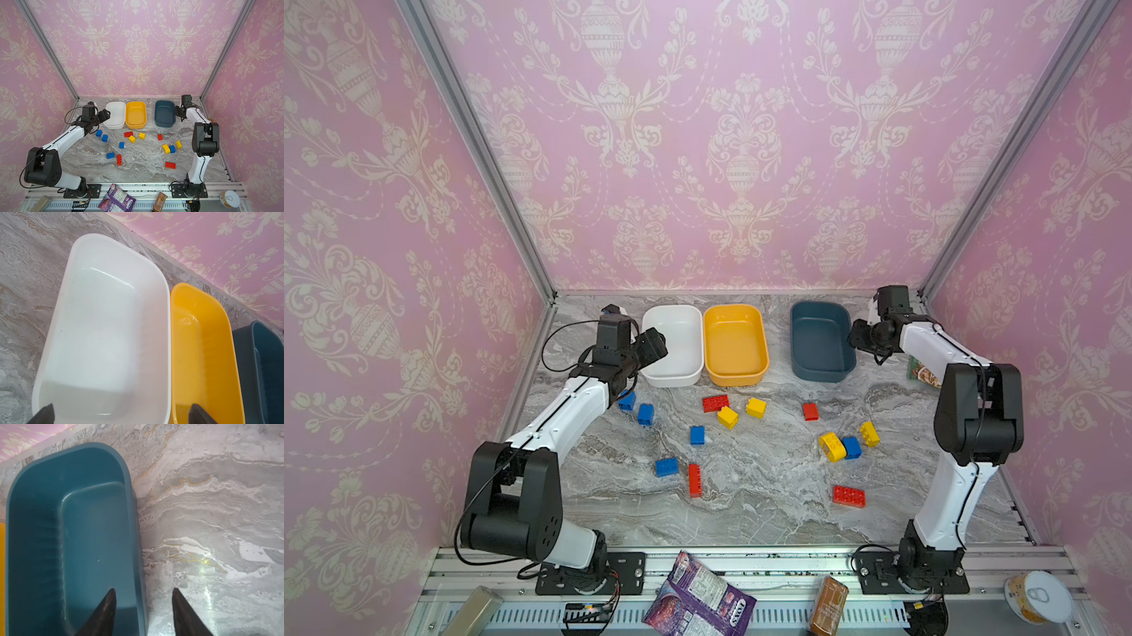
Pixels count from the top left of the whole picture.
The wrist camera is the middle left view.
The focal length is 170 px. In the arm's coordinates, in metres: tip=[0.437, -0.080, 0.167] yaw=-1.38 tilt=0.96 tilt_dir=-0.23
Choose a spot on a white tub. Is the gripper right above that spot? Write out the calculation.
White tub: at (103, 329)
Spot straight below the gripper: (57, 400)
Error right in the image ~ 0.058 m
Error up in the image ~ 0.094 m
Image right, in the arm's axes = (cos(yaw), sin(yaw)) = (cos(-1.38), sin(-1.38)) = (0.190, -0.982)
Image up, in the arm's axes = (-sin(yaw), cos(yaw)) = (0.982, 0.190)
Move = error right * image right + error up * image up = 0.058 * (0.190, -0.982) + 0.094 * (0.982, 0.190) = (0.103, -0.039) m
New position = tip + move = (0.437, -0.080) + (0.103, -0.039) = (0.540, -0.119) m
Length of the move = sqrt(0.103**2 + (-0.039)**2) = 0.110 m
Lined up (within 0.02 m)? 0.110 >= 0.02, so no
